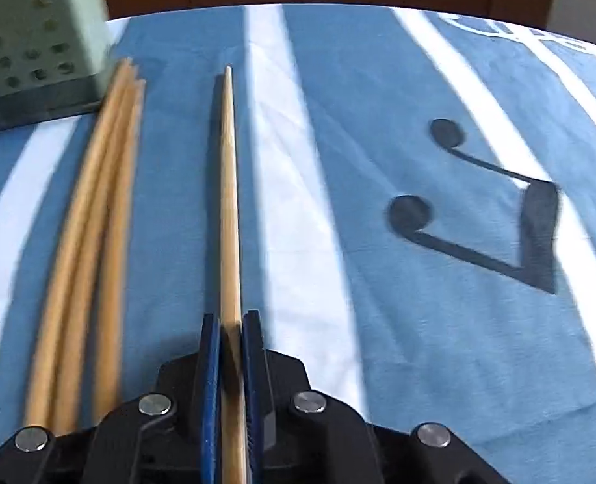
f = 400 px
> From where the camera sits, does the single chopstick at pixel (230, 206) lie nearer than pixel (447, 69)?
yes
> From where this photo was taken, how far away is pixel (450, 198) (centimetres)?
17.7 centimetres
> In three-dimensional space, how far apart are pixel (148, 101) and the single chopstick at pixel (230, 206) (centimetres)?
10.4 centimetres
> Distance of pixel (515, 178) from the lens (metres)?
0.189 metres
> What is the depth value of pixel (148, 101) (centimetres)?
21.3 centimetres
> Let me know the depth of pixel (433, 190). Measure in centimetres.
18.0 centimetres
